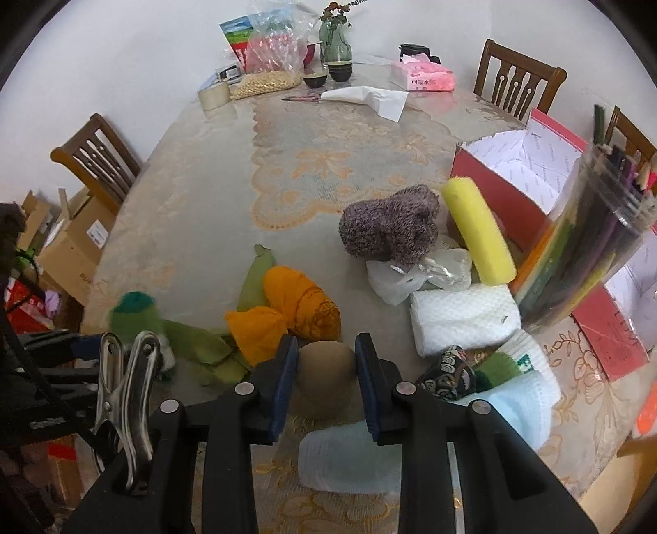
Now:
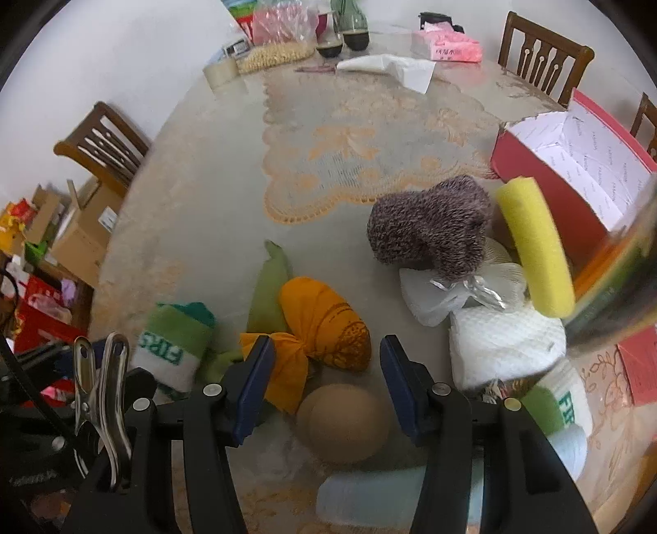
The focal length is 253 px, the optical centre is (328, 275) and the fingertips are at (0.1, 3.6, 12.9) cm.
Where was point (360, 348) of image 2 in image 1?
[333, 320]
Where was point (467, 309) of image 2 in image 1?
[425, 290]
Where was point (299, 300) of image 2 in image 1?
[282, 281]
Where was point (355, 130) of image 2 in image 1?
[333, 154]
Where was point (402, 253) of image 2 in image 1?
[367, 244]
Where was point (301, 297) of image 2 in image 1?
[284, 278]
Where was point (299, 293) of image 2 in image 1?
[282, 275]
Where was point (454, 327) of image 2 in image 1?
[414, 304]
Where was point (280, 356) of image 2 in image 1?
[263, 323]
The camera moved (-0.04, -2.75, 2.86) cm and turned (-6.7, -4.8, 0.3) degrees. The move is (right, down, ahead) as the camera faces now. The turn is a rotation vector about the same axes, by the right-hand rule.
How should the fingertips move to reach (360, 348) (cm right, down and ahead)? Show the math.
Match in image 1: (333, 320)
Lens distortion: small
Corrected for the turn = (333, 320) rotated by (6.7, 4.8, -0.3) degrees = (354, 290)
Disparity in y = 290 - 348 = -58 px
Pixels from centre = 290 - 275 = 15 px
Depth = (focal length * move down - pixels from centre * move ahead) / disparity = (253 * (-2.75) - 15 * 2.86) / (-58) = (-695.75 - 42.9) / (-58) = -738.65 / (-58) = 12.7 cm
Right of the camera = (x - centre x) * depth / focal length = (360 - 328) * 12.7 / 253 = 1.6 cm
Down from the camera = (y - centre y) * depth / focal length = (348 - 275) * 12.7 / 253 = 3.7 cm
From the fingertips = (right, down, depth) - fingertips = (1.6, 3.7, 12.7) - (0.1, 3.6, 12.9) = (1.5, 0.1, -0.2) cm
Between the fingers? yes
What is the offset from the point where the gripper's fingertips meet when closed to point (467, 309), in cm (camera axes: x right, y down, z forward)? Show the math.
Match in image 1: (425, 290)
Lens distortion: significant, but it mostly cancels in the depth
Corrected for the turn = (425, 290) rotated by (6.7, 4.8, -0.3) degrees = (450, 260)
Disparity in y = 260 - 309 = -49 px
Pixels from centre = 260 - 275 = -15 px
Depth = (focal length * move down - pixels from centre * move ahead) / disparity = (253 * (-2.75) - (-15) * 2.86) / (-49) = (-695.75 - (-42.9)) / (-49) = -652.85 / (-49) = 13.3 cm
Right of the camera: about 8.2 cm
Down from the camera: about 2.0 cm
From the fingertips = (right, down, depth) - fingertips = (8.2, 2.0, 13.3) - (0.1, 3.6, 12.9) = (8.1, -1.6, 0.4) cm
Between the fingers? no
